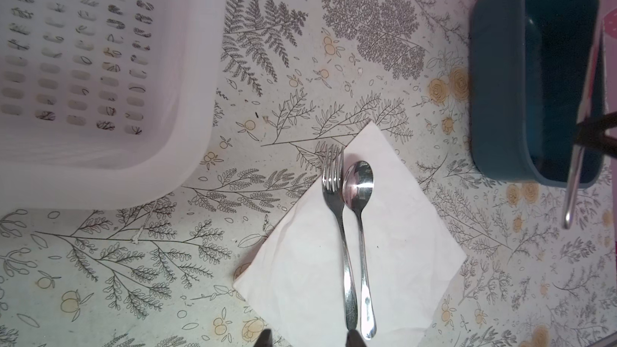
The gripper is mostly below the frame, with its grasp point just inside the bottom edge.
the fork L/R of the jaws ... Right.
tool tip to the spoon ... 0.17 m.
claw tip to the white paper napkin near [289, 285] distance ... 0.13 m.
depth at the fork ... 0.24 m.
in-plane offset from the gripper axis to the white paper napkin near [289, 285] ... Left: 0.02 m; down: 0.07 m.
